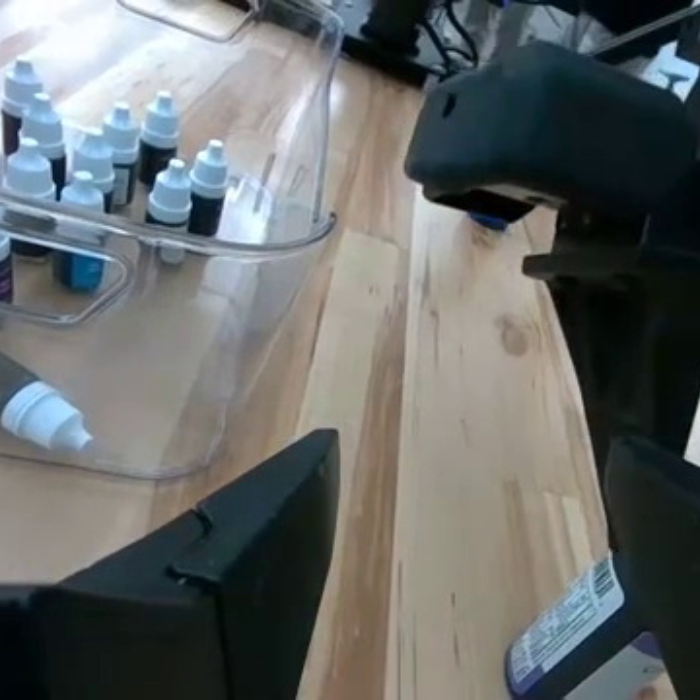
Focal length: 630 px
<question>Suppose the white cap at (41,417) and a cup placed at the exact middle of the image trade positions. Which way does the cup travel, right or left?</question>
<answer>left</answer>
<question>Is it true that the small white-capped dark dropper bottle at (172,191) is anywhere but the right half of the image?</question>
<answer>yes</answer>
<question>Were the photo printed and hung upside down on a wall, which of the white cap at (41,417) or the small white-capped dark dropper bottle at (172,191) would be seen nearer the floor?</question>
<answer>the small white-capped dark dropper bottle</answer>
